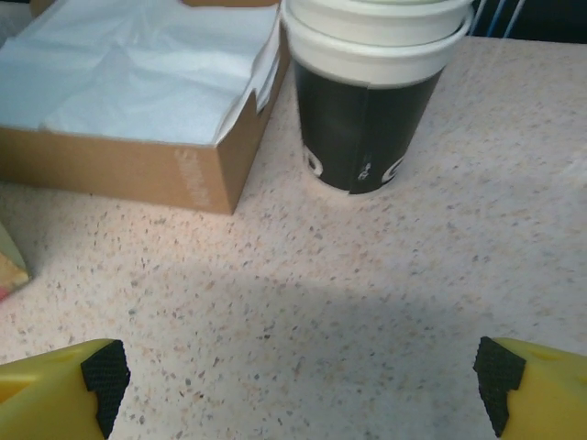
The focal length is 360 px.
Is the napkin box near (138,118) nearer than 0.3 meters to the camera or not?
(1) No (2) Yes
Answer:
2
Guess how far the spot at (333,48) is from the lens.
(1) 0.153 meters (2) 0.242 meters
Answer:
1
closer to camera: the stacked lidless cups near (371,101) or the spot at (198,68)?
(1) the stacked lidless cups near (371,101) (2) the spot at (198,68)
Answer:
1
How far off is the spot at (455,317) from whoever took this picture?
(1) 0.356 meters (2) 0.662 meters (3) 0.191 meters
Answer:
3
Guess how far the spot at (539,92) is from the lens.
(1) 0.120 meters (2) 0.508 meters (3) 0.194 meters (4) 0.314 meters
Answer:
4
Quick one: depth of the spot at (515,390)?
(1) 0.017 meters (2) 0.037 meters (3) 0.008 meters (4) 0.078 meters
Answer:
4
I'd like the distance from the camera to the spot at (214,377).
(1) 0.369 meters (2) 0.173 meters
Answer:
2
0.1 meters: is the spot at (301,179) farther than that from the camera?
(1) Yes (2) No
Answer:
1
